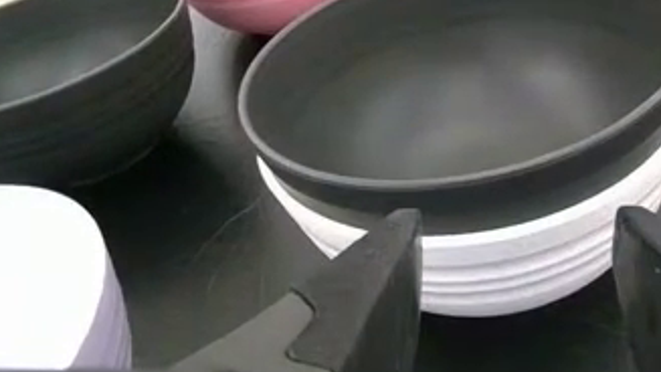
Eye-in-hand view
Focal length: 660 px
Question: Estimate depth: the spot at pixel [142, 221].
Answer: 35.4 cm

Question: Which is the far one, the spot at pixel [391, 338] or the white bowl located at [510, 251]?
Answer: the white bowl located at [510, 251]

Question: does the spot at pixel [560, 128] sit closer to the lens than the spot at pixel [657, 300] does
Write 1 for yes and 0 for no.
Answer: 0

